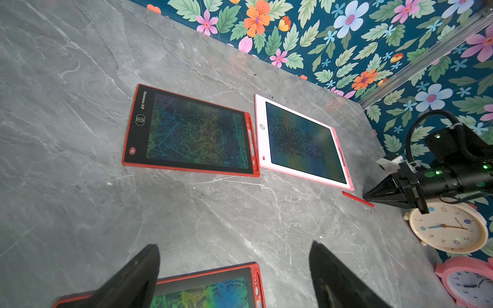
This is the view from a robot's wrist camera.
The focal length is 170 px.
How far are the gripper fingertips from the red pen? A rough figure will do. About 16 inches from the red pen.
how far is the red-framed tablet at (x=187, y=134) in front of gripper along the direction its pointing
A rough figure will do. Close to 8 inches.
Sighting down the gripper, is the red-framed tablet at (x=187, y=134) within 2 inches of that line? nope
